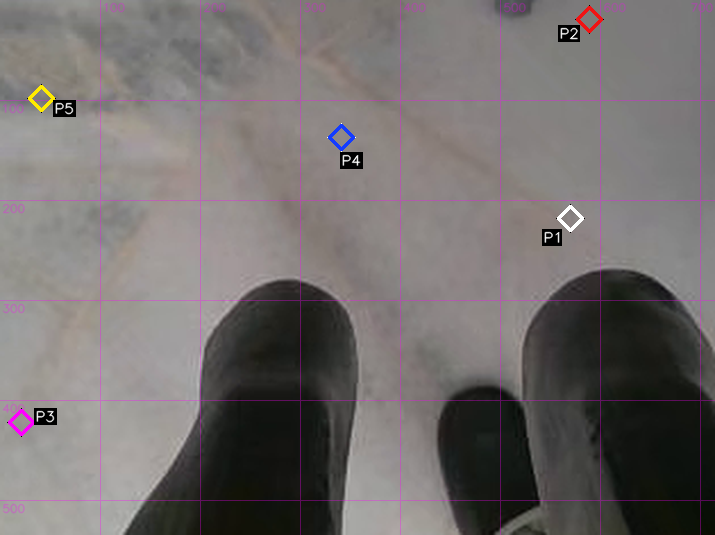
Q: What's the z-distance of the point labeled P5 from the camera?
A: Approx. 65.3 cm
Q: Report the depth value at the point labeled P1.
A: Approx. 61.8 cm
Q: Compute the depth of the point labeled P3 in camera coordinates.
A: Approx. 65.0 cm
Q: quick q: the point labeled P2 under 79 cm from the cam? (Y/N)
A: Y
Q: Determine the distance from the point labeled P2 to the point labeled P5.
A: Approx. 38.3 cm
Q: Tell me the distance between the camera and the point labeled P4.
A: Approx. 63.1 cm
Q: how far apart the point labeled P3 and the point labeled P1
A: Approx. 40.9 cm
